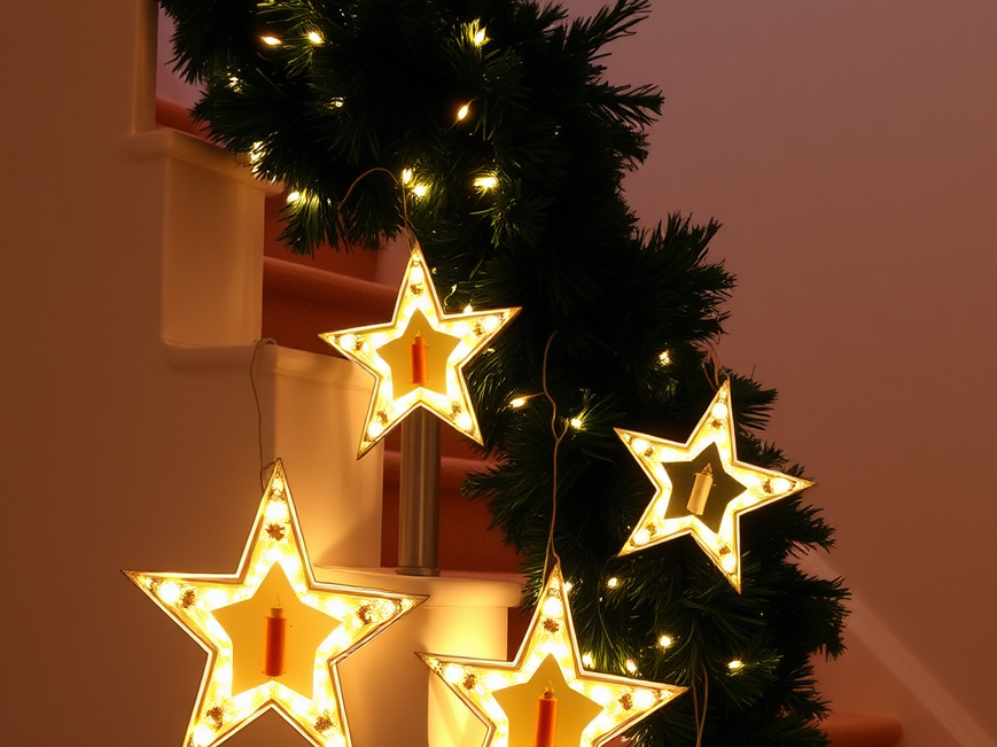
Estimate, in the real 3D scene, the distance from the thin wire @ (554,459) to the gold star ornament @ (271,635). Answer in feet. 1.0 ft
Determine the length of the thin wire @ (554,459). Answer in feet. 0.7 ft
